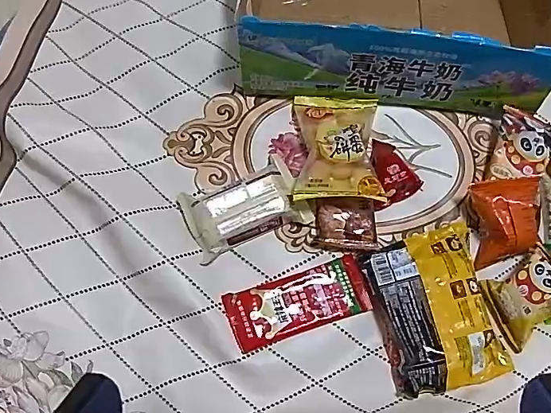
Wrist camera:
> Which border of the image, left or right, is nearer to the quilted bed cover at (108, 104)?
Left.
> Pushing the quilted bed cover at (108, 104) rightward: does that bring it nearer the image centre?
Yes.
